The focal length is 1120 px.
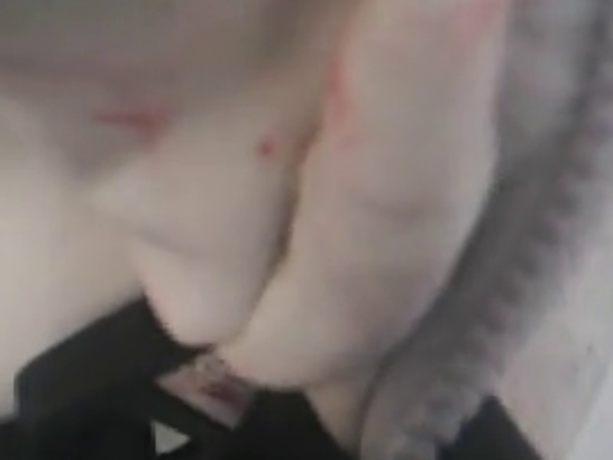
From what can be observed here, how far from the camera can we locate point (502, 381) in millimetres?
96

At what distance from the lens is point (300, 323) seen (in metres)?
0.096

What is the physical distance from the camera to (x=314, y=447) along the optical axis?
92 millimetres

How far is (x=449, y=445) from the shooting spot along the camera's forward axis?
92 millimetres

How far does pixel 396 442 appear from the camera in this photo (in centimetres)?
9.4

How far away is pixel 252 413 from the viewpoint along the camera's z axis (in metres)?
0.097

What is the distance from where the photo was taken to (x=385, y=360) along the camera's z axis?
0.096 meters

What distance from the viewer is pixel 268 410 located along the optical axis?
0.319 feet

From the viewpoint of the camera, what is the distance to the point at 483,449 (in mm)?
91
